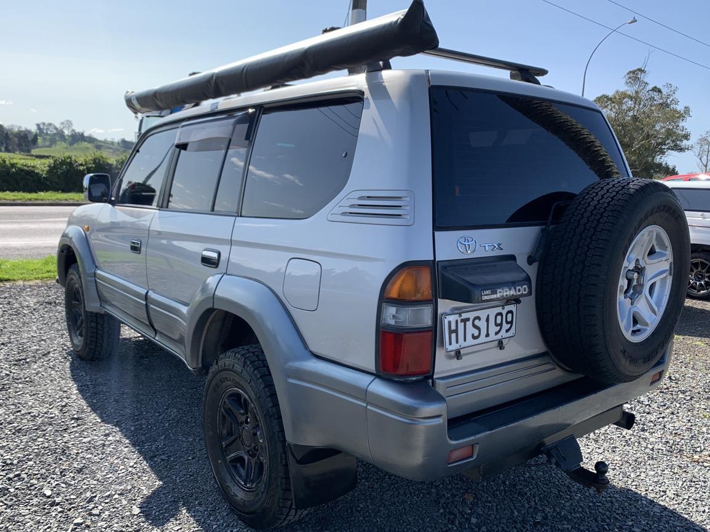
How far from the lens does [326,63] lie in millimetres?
2333

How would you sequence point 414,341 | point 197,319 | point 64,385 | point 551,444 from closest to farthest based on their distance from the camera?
point 414,341, point 551,444, point 197,319, point 64,385

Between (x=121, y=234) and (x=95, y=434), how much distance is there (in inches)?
52.2

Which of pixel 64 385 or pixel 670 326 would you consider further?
pixel 64 385

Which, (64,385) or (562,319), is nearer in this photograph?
(562,319)

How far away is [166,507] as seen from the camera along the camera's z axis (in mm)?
2632

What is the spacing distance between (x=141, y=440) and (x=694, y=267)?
814 centimetres

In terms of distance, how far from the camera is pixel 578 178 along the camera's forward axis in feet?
8.17

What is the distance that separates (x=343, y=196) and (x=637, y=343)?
1347mm

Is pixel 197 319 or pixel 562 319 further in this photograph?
pixel 197 319

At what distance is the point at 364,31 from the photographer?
6.93ft

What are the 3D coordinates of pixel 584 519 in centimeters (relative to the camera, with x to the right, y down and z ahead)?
(110, 121, 261)

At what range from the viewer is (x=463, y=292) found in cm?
185

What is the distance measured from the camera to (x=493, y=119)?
2.24 metres

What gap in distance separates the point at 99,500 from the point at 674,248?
9.58ft

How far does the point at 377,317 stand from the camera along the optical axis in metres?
1.87

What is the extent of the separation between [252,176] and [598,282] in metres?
1.60

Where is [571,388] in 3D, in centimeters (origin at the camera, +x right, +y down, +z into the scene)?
(94, 53, 236)

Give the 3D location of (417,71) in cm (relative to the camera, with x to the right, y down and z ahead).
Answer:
(23, -73, 205)

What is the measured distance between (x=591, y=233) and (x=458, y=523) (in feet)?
4.86

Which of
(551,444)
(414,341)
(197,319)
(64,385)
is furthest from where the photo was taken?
(64,385)

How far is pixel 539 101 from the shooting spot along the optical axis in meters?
2.45

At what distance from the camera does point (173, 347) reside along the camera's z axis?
3198 millimetres
